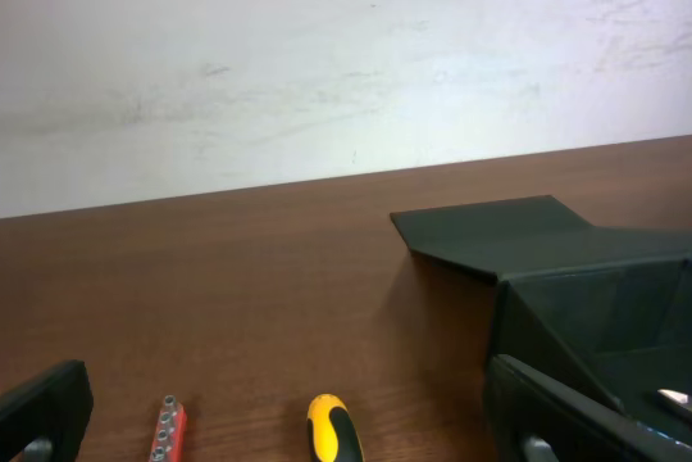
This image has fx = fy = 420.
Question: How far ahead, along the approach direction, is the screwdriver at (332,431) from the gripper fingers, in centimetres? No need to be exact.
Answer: Something like 9 centimetres.

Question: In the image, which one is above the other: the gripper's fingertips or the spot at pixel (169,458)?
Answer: The gripper's fingertips appear above the spot at pixel (169,458) in the image.

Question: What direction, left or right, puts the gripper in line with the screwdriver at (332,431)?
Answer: Easy: right.

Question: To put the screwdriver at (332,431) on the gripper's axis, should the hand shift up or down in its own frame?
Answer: It's down.

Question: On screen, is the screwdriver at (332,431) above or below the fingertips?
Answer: The screwdriver at (332,431) appears below the fingertips in the picture.

